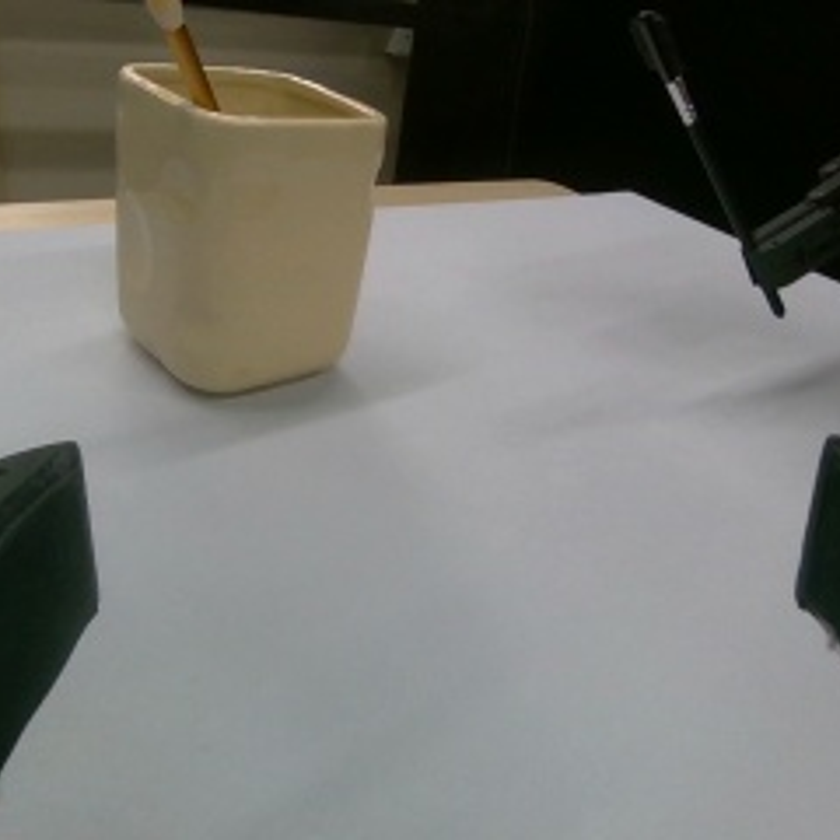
### Grasp planning: width of the cup at [243, 218]?
97 mm.

### Please report the distance between the lens and the pencil at [187, 57].
240 mm.

